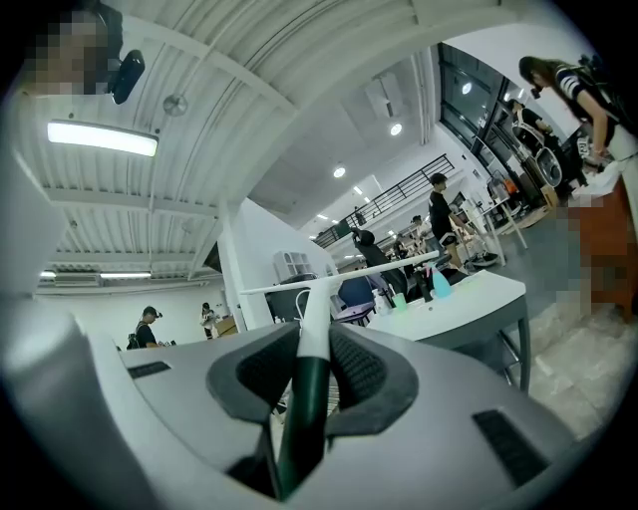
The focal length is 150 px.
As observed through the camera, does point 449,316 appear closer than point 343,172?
Yes

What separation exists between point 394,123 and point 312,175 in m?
3.59

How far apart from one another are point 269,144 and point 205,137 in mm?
719

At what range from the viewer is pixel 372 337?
0.259 ft

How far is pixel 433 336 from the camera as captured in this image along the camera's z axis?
389 mm

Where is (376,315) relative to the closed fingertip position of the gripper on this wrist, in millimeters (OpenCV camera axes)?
(381, 348, 768)

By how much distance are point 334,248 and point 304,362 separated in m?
6.98

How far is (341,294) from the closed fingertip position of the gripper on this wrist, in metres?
1.76

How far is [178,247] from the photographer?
103.32 inches

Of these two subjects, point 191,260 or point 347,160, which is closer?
point 191,260

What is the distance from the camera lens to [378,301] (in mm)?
824

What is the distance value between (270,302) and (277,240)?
7.489 ft

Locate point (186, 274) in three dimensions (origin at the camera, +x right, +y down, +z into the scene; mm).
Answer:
(-3838, 665, 3603)

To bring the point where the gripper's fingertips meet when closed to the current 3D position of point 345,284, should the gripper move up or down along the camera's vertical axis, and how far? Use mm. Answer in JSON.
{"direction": "down", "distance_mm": 342}

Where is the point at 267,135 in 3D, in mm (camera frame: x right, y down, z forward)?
(-549, -1289, 1385)

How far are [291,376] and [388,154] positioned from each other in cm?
726.9

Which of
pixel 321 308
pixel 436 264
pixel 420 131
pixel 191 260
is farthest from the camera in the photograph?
pixel 420 131

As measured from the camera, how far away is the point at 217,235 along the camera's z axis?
8.040ft

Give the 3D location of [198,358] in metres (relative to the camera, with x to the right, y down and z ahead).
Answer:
(-0.053, 0.048, 0.049)

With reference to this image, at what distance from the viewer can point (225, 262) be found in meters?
2.32

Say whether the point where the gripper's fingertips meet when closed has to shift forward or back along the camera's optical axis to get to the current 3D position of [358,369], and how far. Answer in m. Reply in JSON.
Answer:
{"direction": "back", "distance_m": 0.037}

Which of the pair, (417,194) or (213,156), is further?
(417,194)

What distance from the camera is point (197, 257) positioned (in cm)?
286.5

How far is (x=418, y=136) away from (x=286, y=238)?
651.9 centimetres

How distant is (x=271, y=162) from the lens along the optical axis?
5.278 feet

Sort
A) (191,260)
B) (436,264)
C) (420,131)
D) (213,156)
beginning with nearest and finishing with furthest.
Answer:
1. (436,264)
2. (213,156)
3. (191,260)
4. (420,131)

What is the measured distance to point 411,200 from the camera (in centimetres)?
522.3
